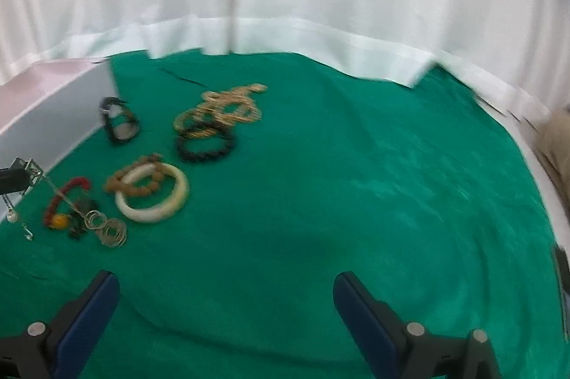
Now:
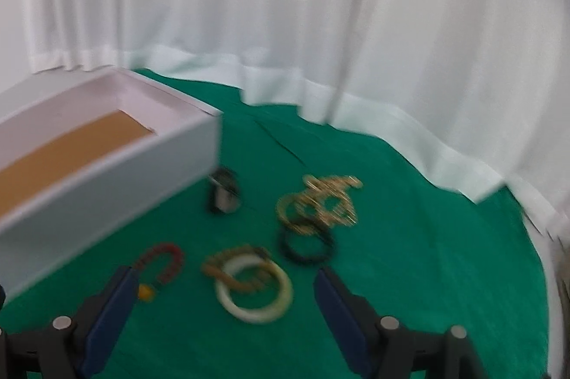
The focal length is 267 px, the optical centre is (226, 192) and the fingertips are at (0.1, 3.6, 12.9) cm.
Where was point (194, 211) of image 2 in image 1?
[100, 148]
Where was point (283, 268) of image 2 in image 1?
[178, 166]
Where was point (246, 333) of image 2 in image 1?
[145, 232]
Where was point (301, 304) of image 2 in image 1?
[200, 193]
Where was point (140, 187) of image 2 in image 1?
[48, 139]
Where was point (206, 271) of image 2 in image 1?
[107, 187]
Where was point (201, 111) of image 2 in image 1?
[92, 63]
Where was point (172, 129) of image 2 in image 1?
[64, 82]
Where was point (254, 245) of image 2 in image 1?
[148, 155]
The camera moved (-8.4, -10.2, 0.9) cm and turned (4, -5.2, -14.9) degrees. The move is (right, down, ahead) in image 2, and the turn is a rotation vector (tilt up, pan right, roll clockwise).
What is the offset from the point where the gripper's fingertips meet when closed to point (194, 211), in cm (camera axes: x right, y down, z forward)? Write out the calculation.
Match in image 1: (100, 148)
Lens distortion: too large to triangulate
Depth ≈ 35.1 cm
Right of the camera = (x - centre x) × depth / focal length = (194 - 226) × 35.1 / 267 = -4.2 cm
Down from the camera = (y - centre y) × depth / focal length = (211 - 192) × 35.1 / 267 = 2.5 cm
Offset = (right, down, depth) - fingertips = (-4.2, 2.5, 35.1) - (0.1, 3.6, 12.9) = (-4.3, -1.1, 22.2) cm
Between the fingers? no
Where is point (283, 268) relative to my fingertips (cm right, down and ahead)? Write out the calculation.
Match in image 1: (178, 166)
Lens distortion: small
Without the rotation = (178, 166) rotated by (-4, 5.2, 14.9) degrees = (208, 177)
Parallax in y = 177 - 268 = -91 px
Pixels from centre = 177 - 192 = -15 px
Depth = (focal length × move down - pixels from centre × move ahead) / parallax = (267 × (-10.2) - (-15) × 0.9) / (-91) = (-2723.4 - (-13.5)) / (-91) = -2709.9 / (-91) = 29.8 cm
Right of the camera ≈ 6.7 cm
Down from the camera ≈ 8.9 cm
Offset = (right, down, depth) - fingertips = (6.7, 8.9, 29.8) - (0.1, 3.6, 12.9) = (6.6, 5.3, 16.9) cm
Between the fingers? no
